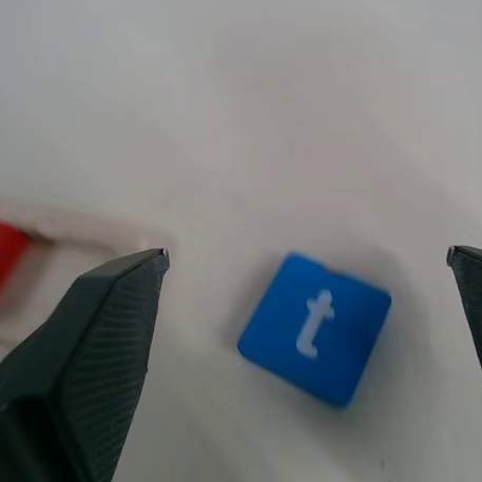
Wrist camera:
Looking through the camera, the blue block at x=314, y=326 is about 11.5 cm away.
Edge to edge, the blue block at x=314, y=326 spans 3.3 cm.
